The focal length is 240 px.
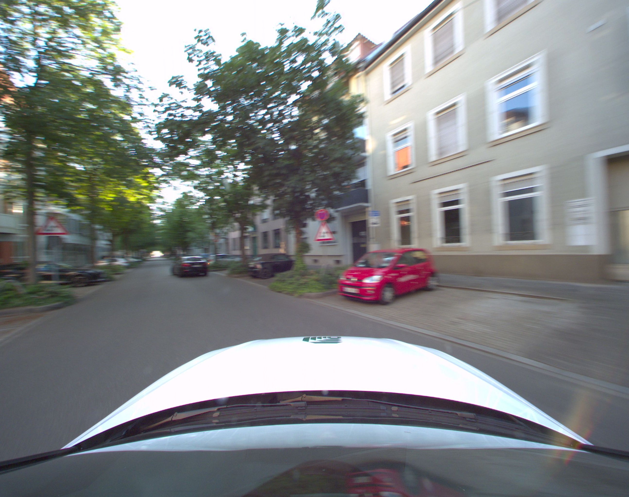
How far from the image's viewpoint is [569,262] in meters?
7.40

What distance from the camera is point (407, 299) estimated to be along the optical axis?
6803 millimetres

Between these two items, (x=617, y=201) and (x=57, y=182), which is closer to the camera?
(x=617, y=201)

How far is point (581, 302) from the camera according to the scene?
538cm

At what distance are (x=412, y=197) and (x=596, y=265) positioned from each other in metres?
6.73

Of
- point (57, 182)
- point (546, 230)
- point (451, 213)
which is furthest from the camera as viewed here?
point (451, 213)

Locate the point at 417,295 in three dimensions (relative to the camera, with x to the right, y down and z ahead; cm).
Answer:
(303, 147, 722)

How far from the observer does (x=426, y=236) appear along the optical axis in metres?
11.4

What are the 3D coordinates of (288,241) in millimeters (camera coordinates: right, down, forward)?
(-2934, -526, 22757)

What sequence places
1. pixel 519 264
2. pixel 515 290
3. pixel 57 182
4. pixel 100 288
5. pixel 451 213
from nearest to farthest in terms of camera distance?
pixel 515 290
pixel 519 264
pixel 57 182
pixel 100 288
pixel 451 213

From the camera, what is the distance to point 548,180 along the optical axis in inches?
306

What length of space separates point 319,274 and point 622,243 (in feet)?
30.3

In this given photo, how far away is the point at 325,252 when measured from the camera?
17980mm

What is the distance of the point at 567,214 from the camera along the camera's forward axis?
746cm

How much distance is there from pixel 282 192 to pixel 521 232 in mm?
8846

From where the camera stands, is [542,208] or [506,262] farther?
[506,262]

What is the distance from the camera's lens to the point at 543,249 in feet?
26.0

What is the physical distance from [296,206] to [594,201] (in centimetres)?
923

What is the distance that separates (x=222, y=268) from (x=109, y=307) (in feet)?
46.4

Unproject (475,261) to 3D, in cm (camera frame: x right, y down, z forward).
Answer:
(636, 60, 957)

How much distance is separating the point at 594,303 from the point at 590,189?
12.9 feet

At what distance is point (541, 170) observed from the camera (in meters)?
7.93
